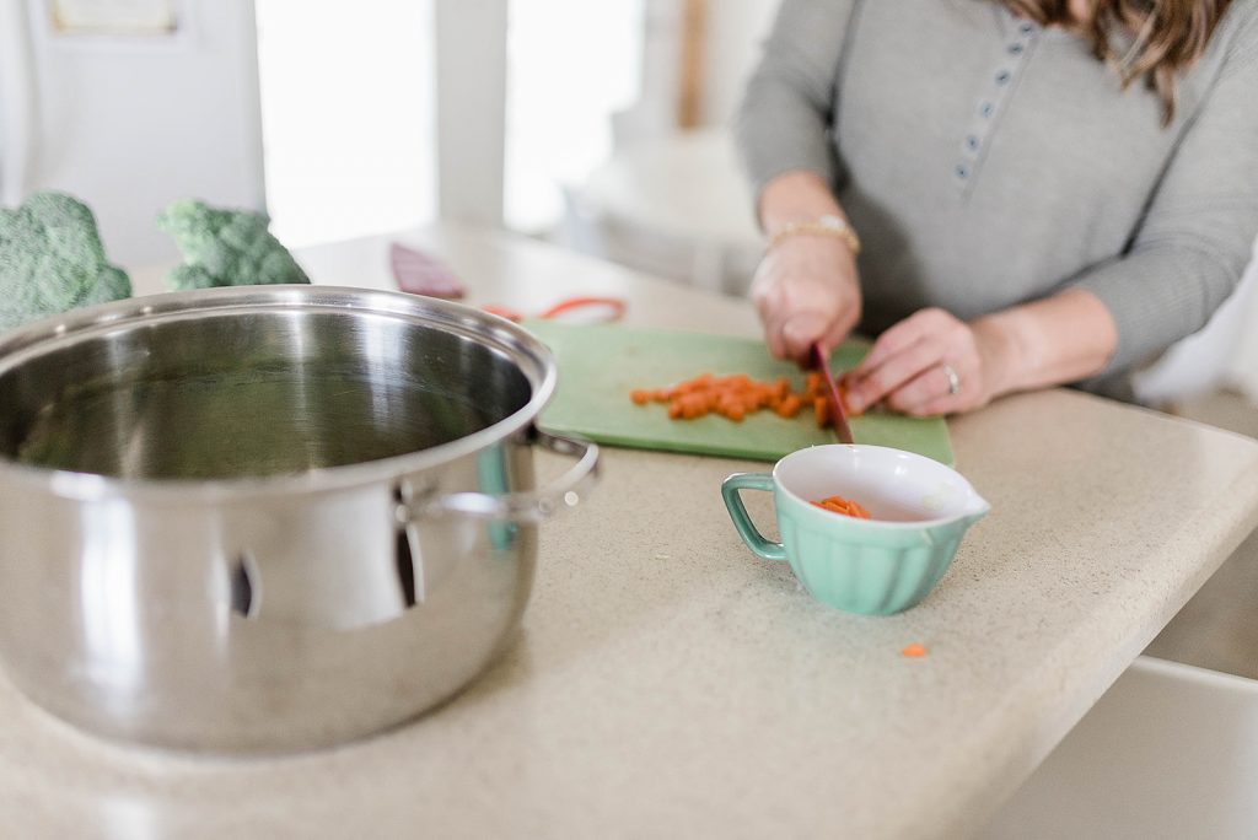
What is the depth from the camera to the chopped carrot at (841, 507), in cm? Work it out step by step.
Edges: (813, 501), (870, 518)
True size parallel to the image plane ~ 3.8 cm
Size in the image = sqrt((870 - 813)**2 + (518 - 501)**2) = 59 px
Focal length ~ 1060 px
Depth = focal length * true size / size in the image = 1060 * 3.8 / 59 = 68.3 cm
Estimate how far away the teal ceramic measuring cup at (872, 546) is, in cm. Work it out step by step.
Edges: (724, 502), (989, 504)
True size parallel to the image plane ~ 16.8 cm
Size in the image = sqrt((989 - 724)**2 + (504 - 502)**2) = 265 px
Depth = focal length * true size / size in the image = 1060 * 16.8 / 265 = 67.2 cm
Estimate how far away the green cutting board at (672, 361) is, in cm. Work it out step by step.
Edges: (556, 379), (946, 422)
True size parallel to the image plane ~ 36.4 cm
Size in the image = sqrt((946 - 556)**2 + (422 - 379)**2) = 392 px
Depth = focal length * true size / size in the image = 1060 * 36.4 / 392 = 98.4 cm
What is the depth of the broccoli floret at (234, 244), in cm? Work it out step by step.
Edges: (172, 278), (306, 273)
True size parallel to the image plane ~ 10.7 cm
Size in the image = sqrt((306 - 172)**2 + (278 - 273)**2) = 134 px
Depth = focal length * true size / size in the image = 1060 * 10.7 / 134 = 84.6 cm
